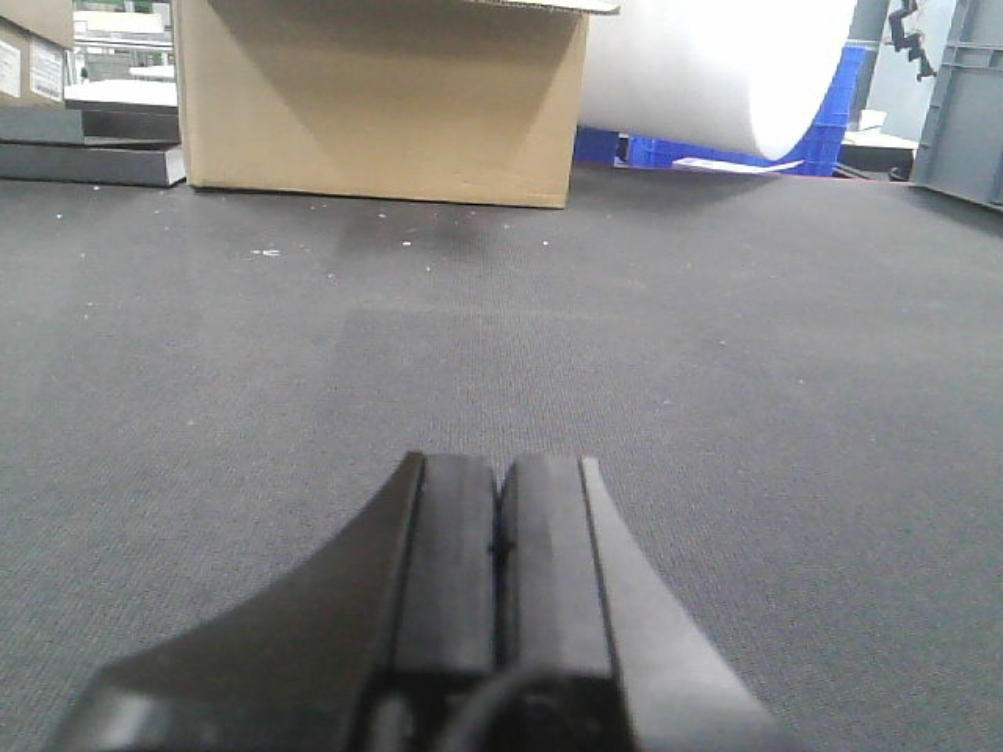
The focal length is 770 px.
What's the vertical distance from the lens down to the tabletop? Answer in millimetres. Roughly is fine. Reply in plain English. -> The camera is 207 mm above the tabletop.
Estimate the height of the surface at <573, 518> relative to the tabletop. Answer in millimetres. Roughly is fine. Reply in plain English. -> Measured up from the tabletop, the surface at <573, 518> is at 151 mm.
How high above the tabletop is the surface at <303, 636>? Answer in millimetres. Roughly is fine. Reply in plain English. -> Relative to the tabletop, the height of the surface at <303, 636> is 156 mm.
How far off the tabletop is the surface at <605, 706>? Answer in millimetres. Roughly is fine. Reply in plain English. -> The surface at <605, 706> is 154 mm above the tabletop.
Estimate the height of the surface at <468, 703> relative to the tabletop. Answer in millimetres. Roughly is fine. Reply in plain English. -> The surface at <468, 703> is 149 mm above the tabletop.
